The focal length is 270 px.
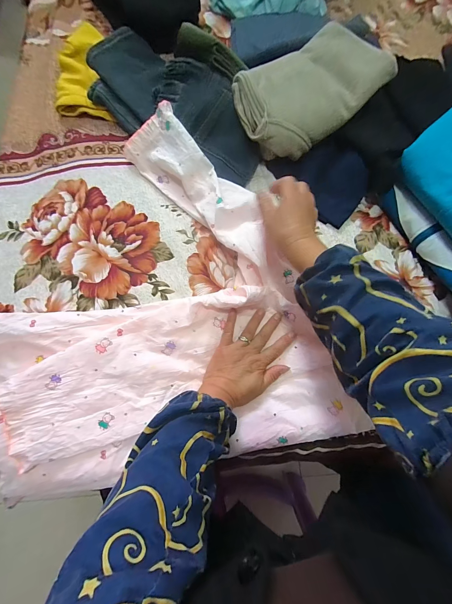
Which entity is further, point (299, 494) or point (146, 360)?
point (299, 494)

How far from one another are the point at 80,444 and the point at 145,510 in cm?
19.3

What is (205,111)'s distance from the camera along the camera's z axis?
492 mm

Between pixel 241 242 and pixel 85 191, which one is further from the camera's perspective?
pixel 85 191

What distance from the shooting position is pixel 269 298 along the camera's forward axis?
439mm

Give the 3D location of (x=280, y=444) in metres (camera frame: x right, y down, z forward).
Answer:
(0.078, 0.205, 0.391)

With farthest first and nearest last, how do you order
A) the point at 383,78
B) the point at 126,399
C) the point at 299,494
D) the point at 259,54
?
the point at 299,494, the point at 259,54, the point at 383,78, the point at 126,399

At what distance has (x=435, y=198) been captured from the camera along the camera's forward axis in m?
0.436

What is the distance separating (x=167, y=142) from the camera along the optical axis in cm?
48.2

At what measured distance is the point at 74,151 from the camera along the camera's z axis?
1.686 ft

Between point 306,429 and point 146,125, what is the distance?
566 mm

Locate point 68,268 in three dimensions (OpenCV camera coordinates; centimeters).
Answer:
(-26.3, -5.5, 45.3)

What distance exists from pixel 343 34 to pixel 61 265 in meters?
0.642

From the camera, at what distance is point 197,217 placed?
1.607ft

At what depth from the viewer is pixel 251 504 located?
68.4 cm

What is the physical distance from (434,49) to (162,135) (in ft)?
2.194

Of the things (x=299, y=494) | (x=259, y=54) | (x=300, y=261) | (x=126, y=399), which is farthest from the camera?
(x=299, y=494)

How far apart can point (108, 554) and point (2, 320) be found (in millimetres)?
346

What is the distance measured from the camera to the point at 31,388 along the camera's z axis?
382mm

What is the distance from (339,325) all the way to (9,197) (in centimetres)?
60.3

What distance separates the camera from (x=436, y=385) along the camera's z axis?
212 mm

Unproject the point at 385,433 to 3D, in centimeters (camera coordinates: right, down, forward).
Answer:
(13.9, 11.4, 23.5)

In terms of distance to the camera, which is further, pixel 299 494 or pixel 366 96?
pixel 299 494
